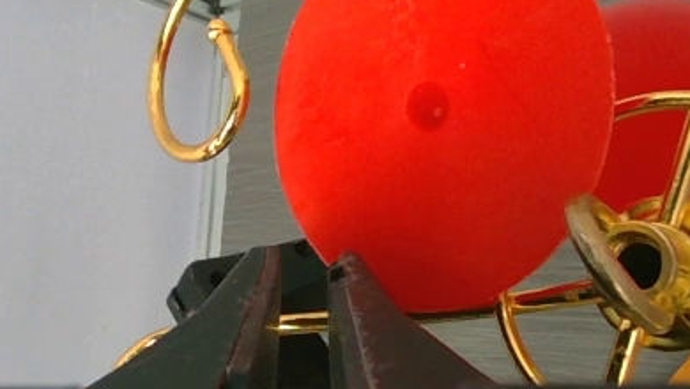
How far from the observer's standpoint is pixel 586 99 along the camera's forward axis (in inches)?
5.64

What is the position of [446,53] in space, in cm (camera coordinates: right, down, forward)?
(1.9, -2.7, 14.5)

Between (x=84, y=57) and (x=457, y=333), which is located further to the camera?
(x=84, y=57)

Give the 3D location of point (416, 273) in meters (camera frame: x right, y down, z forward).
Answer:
(0.014, 0.015, 0.152)

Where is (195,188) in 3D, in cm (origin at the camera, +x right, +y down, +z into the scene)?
(-15.1, -0.7, 76.5)

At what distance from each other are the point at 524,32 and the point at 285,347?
151 mm

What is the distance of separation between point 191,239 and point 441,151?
0.65m

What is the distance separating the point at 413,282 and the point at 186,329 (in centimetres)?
6.3

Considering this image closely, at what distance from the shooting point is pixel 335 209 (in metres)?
0.15

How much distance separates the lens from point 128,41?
28.25 inches

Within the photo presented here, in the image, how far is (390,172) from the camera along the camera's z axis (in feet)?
0.49

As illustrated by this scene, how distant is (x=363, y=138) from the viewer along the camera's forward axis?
0.496ft

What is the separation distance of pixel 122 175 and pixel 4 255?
134 mm

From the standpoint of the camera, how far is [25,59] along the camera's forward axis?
64.1cm

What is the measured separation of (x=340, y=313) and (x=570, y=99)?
64mm

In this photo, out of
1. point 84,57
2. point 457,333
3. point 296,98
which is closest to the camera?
point 296,98

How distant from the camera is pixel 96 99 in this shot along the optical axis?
0.69 m

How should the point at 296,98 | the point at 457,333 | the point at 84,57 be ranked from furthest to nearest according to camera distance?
the point at 84,57 → the point at 457,333 → the point at 296,98

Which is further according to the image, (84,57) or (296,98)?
(84,57)

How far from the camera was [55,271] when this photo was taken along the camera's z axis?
65.9cm

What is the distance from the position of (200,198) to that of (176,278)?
83 mm

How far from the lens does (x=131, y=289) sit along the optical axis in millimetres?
717
